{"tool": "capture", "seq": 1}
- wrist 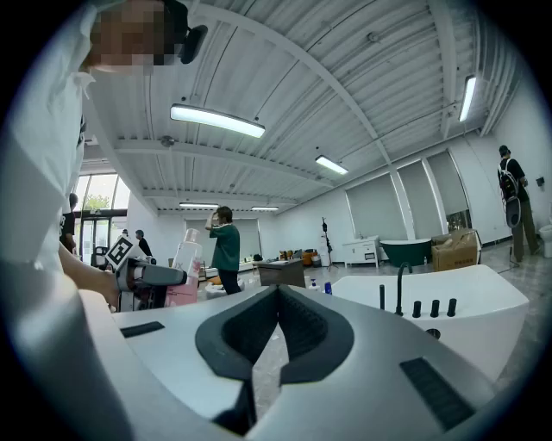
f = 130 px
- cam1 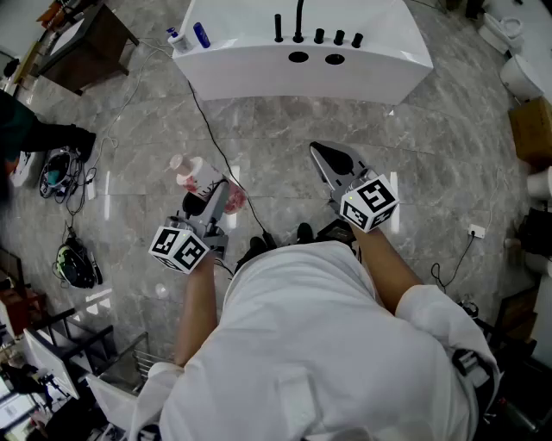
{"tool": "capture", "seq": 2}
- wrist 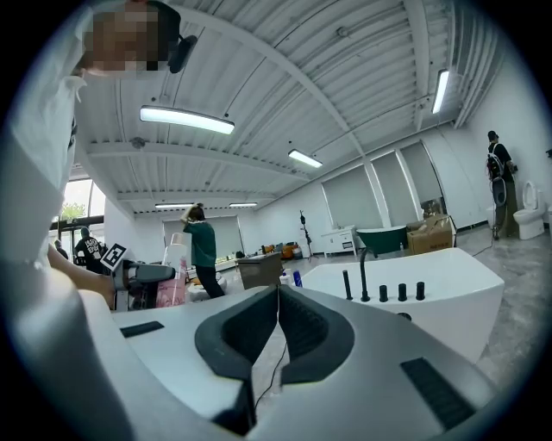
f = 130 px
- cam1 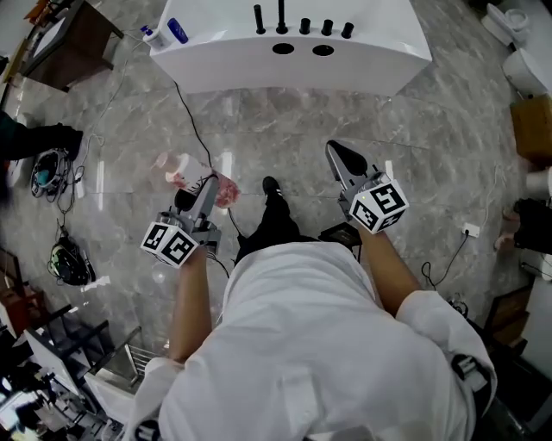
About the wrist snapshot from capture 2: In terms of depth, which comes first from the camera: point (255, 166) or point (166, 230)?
point (255, 166)
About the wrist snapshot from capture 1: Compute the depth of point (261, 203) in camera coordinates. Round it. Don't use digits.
five hundred thirty centimetres
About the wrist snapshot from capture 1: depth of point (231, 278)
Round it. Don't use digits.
one hundred seventy-six centimetres
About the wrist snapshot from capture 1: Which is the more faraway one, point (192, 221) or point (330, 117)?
point (192, 221)
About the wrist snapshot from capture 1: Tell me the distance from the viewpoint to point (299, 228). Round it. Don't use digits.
five hundred eighty-five centimetres
